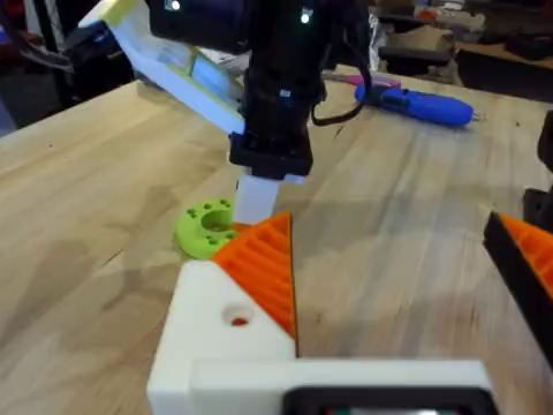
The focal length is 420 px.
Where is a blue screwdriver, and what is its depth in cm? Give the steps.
Position in the image: (447, 111)
Edge pixels: (371, 93), (473, 117)
Size in the image = sqrt((473 - 371)^2 + (117 - 93)^2) = 105 px
True size: about 17.9 cm
Distance from the camera = focal length * true size / size in the image = 420 * 17.9 / 105 = 71.6 cm
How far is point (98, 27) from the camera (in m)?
0.280
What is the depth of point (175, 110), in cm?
71.6
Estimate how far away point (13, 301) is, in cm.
36.6
